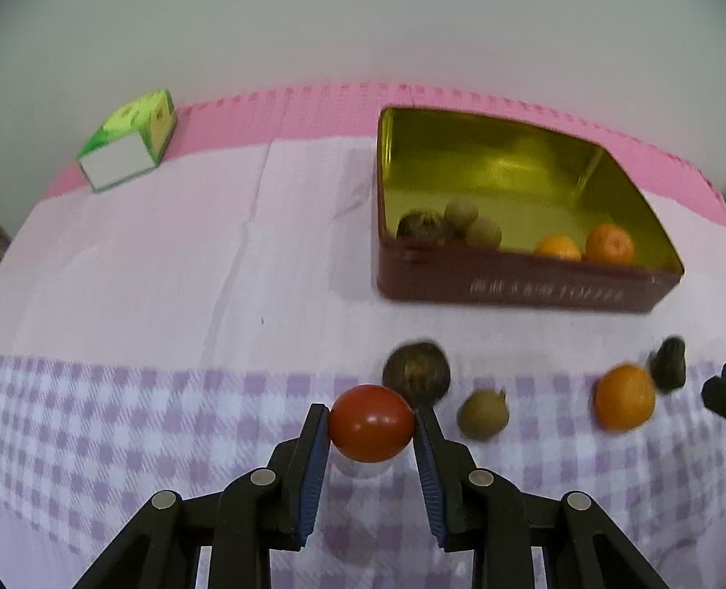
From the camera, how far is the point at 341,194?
10.32 inches

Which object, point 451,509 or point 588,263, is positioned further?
point 588,263

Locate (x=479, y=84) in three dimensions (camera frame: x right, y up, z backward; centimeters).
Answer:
(15.9, 30.1, -38.1)

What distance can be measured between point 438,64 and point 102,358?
494 mm

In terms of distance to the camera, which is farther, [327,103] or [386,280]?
[327,103]

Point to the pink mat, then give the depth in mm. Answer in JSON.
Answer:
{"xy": [314, 113], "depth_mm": 346}

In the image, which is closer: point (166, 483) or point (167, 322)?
point (166, 483)

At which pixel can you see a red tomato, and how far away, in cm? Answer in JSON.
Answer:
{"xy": [371, 431], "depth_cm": 10.1}

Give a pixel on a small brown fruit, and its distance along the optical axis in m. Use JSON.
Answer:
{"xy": [483, 414], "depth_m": 0.147}

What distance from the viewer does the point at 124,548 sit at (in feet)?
0.14

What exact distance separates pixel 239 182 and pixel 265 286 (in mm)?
128

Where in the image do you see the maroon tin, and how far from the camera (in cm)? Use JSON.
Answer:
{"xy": [520, 286], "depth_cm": 18.2}

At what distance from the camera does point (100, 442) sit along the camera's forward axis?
0.15m

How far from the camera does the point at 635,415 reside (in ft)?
0.44

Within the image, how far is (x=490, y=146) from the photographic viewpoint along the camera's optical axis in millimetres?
286

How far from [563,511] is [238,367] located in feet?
0.58

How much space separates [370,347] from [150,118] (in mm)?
357

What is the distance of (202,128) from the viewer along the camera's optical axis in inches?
13.93

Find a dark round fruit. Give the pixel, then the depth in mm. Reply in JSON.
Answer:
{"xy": [417, 375], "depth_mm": 159}

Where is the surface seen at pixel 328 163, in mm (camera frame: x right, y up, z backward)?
(-32, 121, -287)

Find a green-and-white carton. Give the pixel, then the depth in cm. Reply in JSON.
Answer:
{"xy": [130, 140], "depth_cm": 27.0}

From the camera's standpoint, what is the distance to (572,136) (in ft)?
0.83

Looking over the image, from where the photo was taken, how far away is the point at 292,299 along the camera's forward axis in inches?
8.23
